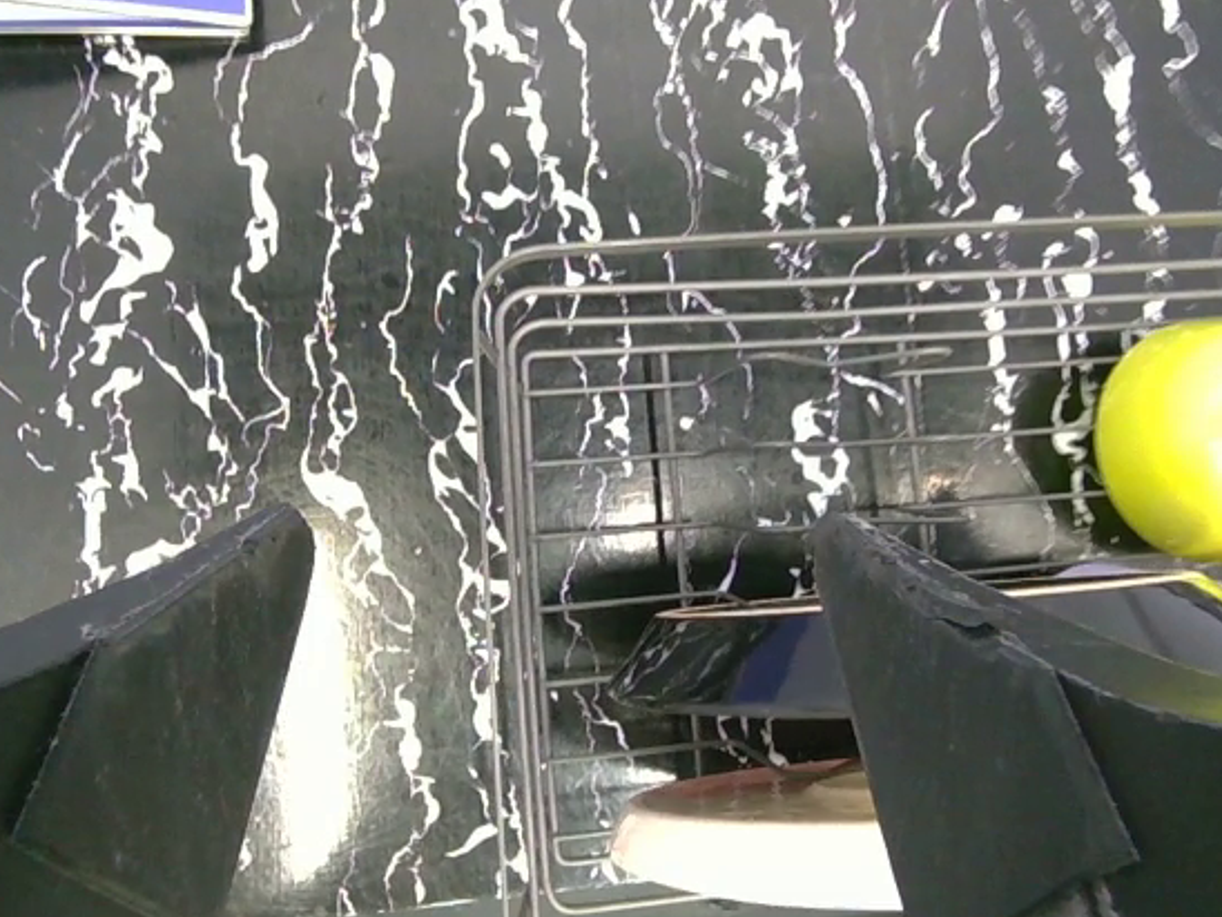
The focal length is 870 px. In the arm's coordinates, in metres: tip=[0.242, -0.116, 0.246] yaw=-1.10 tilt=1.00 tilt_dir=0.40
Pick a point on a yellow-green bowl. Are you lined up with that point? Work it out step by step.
Yellow-green bowl: at (1191, 411)
Spot straight below the gripper: (511, 524)
Gap right in the picture ≈ 0.274 m
Gap up in the picture ≈ 0.049 m
Picture right, in the arm's axes = (cos(yaw), sin(yaw)) = (cos(-1.10), sin(-1.10)) = (0.454, -0.891)
Picture up, in the arm's axes = (-sin(yaw), cos(yaw)) = (0.891, 0.454)
Move = gap right * picture right + gap up * picture up = 0.274 * (0.454, -0.891) + 0.049 * (0.891, 0.454) = (0.168, -0.222) m
Goal = tip + move = (0.242, -0.116) + (0.168, -0.222) = (0.410, -0.338) m
Distance to move = sqrt(0.168^2 + (-0.222)^2) = 0.278 m
Lined up (within 0.02 m)? 0.278 >= 0.02, so no
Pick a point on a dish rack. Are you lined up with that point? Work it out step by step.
Dish rack: at (692, 396)
Spot straight below the gripper: (511, 524)
Gap right in the picture ≈ 0.080 m
Gap up in the picture ≈ 0.059 m
Picture right, in the arm's axes = (cos(yaw), sin(yaw)) = (cos(-1.10), sin(-1.10)) = (0.454, -0.891)
Picture up, in the arm's axes = (-sin(yaw), cos(yaw)) = (0.891, 0.454)
Move = gap right * picture right + gap up * picture up = 0.080 * (0.454, -0.891) + 0.059 * (0.891, 0.454) = (0.089, -0.044) m
Goal = tip + move = (0.242, -0.116) + (0.089, -0.044) = (0.331, -0.160) m
Distance to move = sqrt(0.089^2 + (-0.044)^2) = 0.099 m
Lined up (within 0.02 m)? 0.099 >= 0.02, so no
